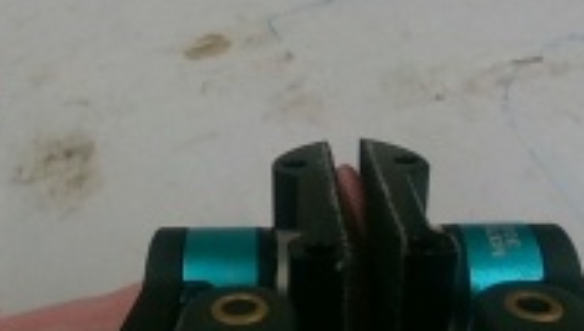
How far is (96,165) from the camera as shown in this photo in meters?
0.210

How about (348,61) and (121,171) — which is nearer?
(121,171)

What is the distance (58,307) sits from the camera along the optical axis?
0.177 meters

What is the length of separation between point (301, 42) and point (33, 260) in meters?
0.114

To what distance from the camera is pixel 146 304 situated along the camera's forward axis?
84mm

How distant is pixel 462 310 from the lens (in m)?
0.086

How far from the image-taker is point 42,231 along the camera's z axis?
19.4cm

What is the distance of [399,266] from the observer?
0.280 ft

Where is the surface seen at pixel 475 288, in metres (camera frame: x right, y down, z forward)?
(0.023, 0.015, 0.085)

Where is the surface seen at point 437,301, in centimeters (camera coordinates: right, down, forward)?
(1.8, 1.7, 8.4)

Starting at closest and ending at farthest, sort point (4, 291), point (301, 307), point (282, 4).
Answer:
point (301, 307)
point (4, 291)
point (282, 4)

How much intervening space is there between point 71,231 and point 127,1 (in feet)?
0.348

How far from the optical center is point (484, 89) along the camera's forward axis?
0.218m

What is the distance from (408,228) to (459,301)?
0.44 inches

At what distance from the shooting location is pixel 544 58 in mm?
226

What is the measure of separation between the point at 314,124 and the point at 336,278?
13.1 centimetres

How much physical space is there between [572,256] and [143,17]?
0.665 feet

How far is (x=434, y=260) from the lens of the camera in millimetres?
83

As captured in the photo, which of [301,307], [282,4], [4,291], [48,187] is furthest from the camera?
[282,4]

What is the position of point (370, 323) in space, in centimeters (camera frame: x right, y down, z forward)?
(1.1, 2.2, 9.6)

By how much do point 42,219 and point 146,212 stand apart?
31 mm

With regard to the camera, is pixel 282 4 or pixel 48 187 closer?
pixel 48 187

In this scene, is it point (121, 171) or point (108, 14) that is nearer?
point (121, 171)
